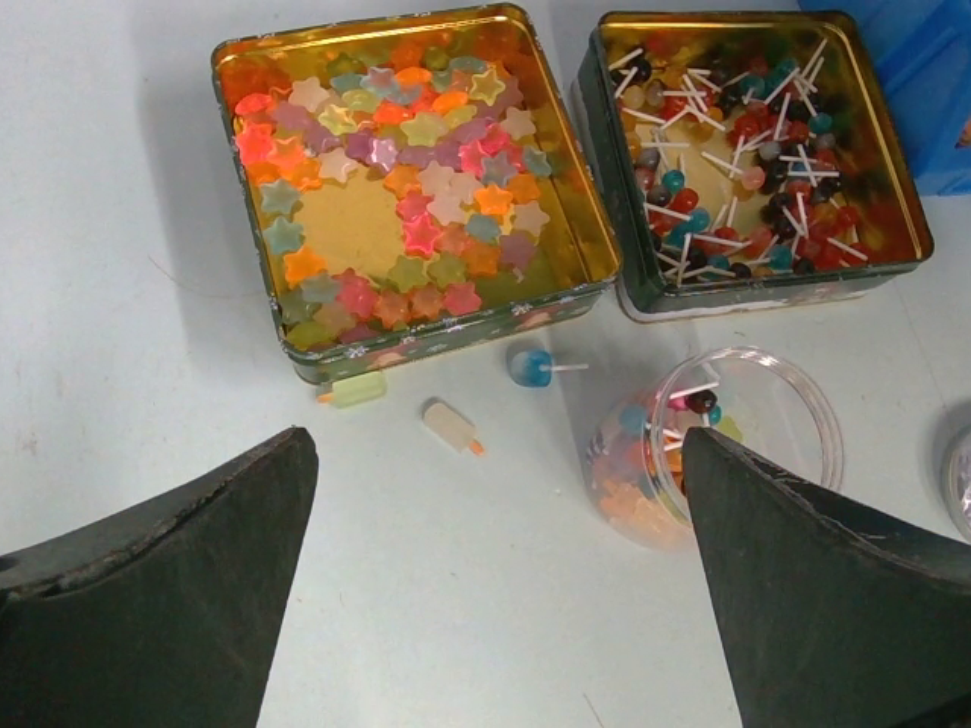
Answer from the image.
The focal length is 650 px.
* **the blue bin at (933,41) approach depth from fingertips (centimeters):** 28
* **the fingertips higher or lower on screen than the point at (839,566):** higher
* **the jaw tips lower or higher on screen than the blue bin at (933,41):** lower
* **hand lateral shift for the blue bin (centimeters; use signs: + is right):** +24
